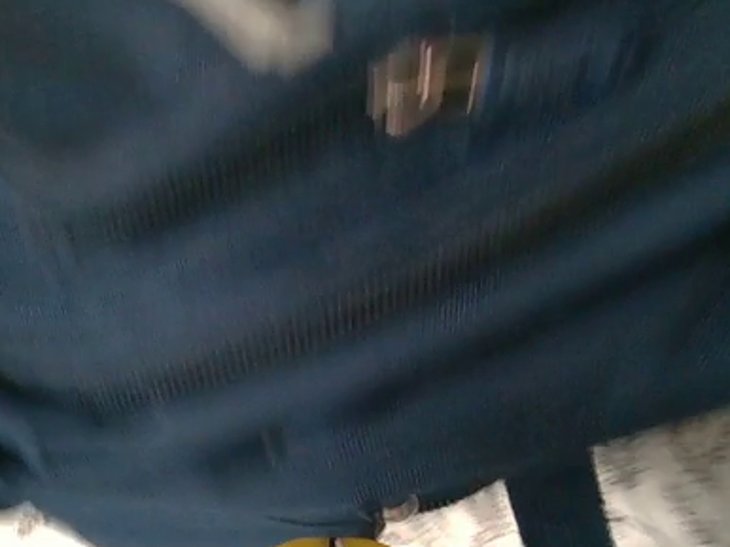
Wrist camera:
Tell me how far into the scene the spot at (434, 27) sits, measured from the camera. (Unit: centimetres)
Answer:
14.0 centimetres
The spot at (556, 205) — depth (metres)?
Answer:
0.139 metres
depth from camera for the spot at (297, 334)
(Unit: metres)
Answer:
0.148 metres
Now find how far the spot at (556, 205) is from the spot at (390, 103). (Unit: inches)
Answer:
1.5 inches
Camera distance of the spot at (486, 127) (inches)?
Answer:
5.6 inches
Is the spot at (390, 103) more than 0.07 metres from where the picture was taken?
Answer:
yes
